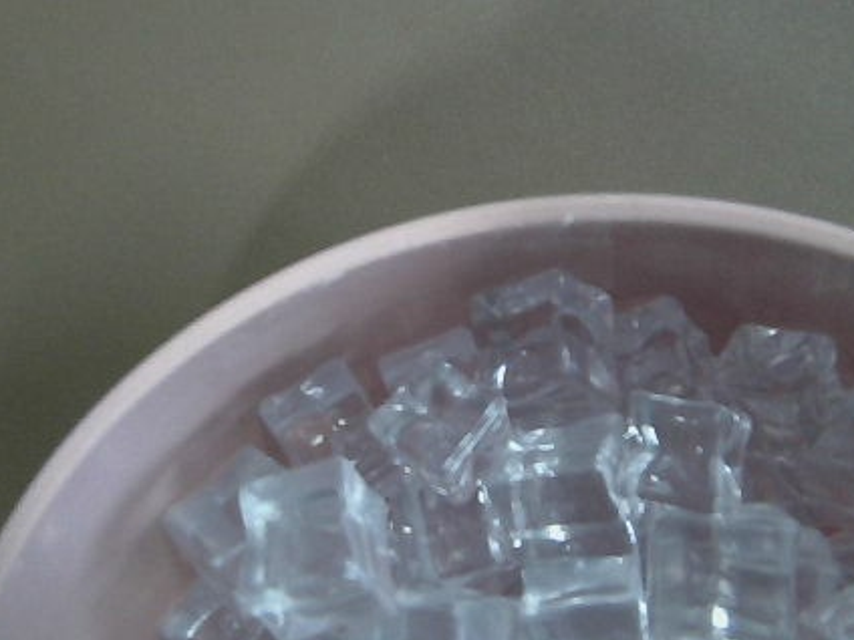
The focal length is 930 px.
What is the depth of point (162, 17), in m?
0.218
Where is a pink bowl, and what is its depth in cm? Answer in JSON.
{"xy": [81, 576], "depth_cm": 16.3}
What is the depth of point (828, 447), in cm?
16.3
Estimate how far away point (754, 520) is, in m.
0.163
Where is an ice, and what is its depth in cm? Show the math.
Position in the image: (313, 570)
Endpoints: (290, 471), (332, 625)
Apparent size = √((332 - 290)² + (625 - 471)²) = 160 px
Actual size ≈ 2.7 cm
Depth = focal length × actual size / apparent size = 930 × 2.7 / 160 = 15.7 cm
